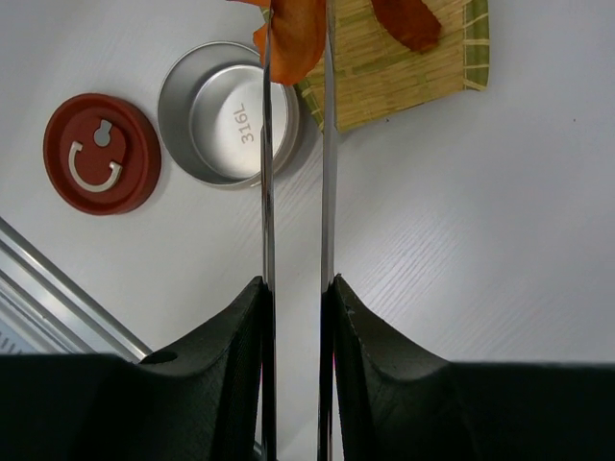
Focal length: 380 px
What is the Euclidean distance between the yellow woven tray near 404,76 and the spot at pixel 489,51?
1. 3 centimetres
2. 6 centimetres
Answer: 2
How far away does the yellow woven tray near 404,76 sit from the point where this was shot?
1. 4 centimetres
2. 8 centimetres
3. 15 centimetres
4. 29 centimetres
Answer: 4
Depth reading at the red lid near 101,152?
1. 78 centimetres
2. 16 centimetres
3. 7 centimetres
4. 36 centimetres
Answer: 4
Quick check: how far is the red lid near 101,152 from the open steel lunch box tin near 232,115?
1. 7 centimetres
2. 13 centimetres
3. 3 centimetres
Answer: 2
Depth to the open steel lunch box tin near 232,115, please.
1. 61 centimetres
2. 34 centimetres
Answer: 2
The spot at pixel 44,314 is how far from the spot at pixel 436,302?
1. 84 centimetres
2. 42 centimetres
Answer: 2
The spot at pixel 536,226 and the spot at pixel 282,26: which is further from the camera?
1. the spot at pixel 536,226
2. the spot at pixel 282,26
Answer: 1
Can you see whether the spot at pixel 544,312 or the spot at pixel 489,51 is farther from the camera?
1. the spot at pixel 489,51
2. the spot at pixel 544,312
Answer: 2
